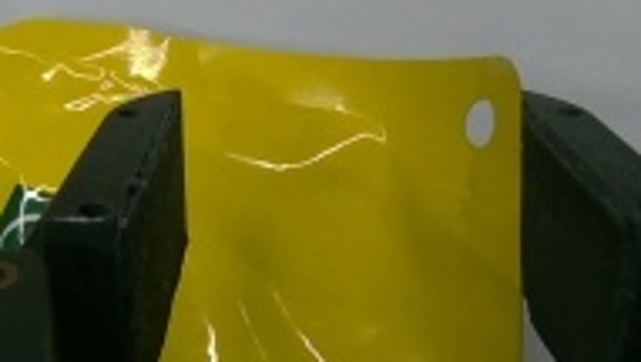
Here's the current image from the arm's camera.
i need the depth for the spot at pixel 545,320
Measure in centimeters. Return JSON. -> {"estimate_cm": 9.0}
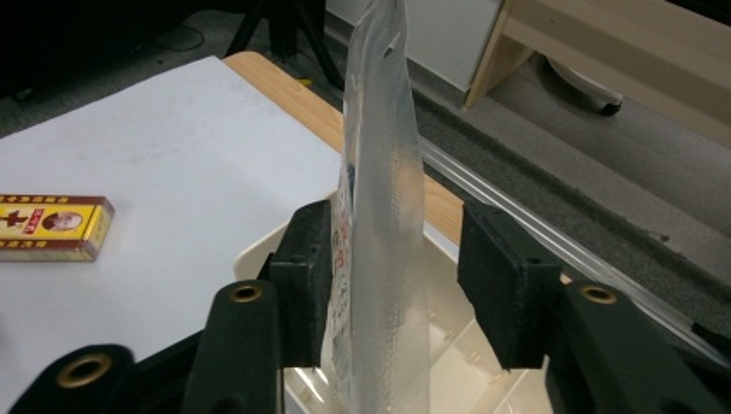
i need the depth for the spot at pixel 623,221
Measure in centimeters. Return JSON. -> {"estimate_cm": 123.4}
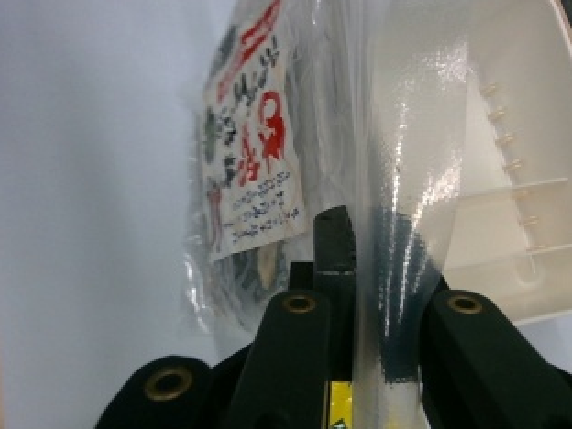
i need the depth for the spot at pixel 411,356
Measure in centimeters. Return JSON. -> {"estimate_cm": 7.4}
